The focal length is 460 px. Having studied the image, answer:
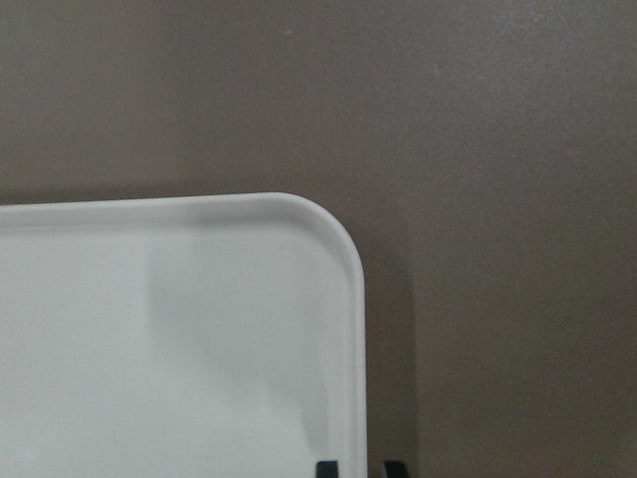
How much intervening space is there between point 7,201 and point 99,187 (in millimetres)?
51

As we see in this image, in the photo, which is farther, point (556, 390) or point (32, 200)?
point (32, 200)

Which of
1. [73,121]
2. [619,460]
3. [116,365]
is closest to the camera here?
[619,460]

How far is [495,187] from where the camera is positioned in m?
0.172

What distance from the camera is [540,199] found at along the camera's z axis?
16.8 centimetres

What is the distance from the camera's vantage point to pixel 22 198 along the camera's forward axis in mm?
216

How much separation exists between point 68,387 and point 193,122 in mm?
124

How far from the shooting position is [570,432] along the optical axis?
0.164 m

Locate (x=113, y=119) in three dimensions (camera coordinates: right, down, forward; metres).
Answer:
(-0.092, -0.053, 0.207)

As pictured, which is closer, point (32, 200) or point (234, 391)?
point (234, 391)

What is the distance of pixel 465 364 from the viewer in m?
0.172

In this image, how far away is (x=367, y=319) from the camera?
0.590ft

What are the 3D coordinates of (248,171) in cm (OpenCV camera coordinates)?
(-3.0, -2.7, 19.2)

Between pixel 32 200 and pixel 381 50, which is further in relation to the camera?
pixel 32 200

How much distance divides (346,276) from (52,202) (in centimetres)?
14.1

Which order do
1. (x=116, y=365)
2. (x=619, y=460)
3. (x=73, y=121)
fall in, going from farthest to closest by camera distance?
(x=73, y=121) → (x=116, y=365) → (x=619, y=460)

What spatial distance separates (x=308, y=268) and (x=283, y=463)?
0.247 feet

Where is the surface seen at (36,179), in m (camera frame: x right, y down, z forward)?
(-0.132, -0.027, 0.215)

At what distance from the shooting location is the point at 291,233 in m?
0.186

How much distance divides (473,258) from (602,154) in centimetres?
5.8

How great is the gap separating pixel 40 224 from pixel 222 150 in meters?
0.089

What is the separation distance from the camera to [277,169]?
0.189 metres

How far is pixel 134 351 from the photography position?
0.191 metres
